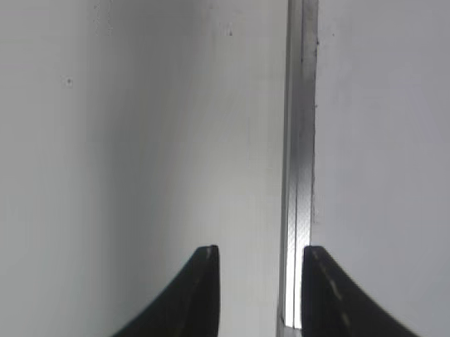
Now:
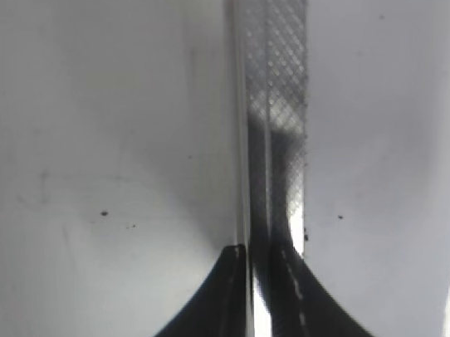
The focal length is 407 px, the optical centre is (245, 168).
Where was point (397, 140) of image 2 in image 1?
[359, 8]
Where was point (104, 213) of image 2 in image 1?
[230, 34]
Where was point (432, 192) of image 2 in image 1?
[377, 35]
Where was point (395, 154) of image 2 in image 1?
[359, 15]
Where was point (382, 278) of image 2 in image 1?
[355, 78]
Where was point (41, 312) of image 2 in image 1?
[195, 78]
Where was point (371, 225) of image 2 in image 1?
[349, 48]
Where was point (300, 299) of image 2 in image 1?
on the gripper
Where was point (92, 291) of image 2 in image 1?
[219, 71]
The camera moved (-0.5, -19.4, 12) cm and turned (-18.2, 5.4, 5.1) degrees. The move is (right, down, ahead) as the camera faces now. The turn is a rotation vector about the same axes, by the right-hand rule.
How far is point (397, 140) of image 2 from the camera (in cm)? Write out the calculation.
Same point in image 1: (359, 8)
Lens distortion: small
With the camera's turn undone = (359, 8) rotated by (18.2, -5.4, -5.1) degrees = (314, -174)
Shift in y = -174 - 140 = -314 px
Pixels from centre = -174 - 168 = -342 px
Depth = (focal length · move down - pixels from centre · move ahead) / shift = (407 · (-19.4) - (-342) · 12) / (-314) = (-7895.8 - (-4104)) / (-314) = -3791.8 / (-314) = 12.1 cm
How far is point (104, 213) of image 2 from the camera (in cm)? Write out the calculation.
Same point in image 1: (230, 34)
Lens distortion: small
With the camera's turn undone = (230, 34) rotated by (18.2, -5.4, -5.1) degrees = (164, -130)
Shift in y = -130 - 213 = -343 px
Pixels from centre = -130 - 168 = -298 px
Depth = (focal length · move down - pixels from centre · move ahead) / shift = (407 · (-19.4) - (-298) · 12) / (-343) = (-7895.8 - (-3576)) / (-343) = -4319.8 / (-343) = 12.6 cm
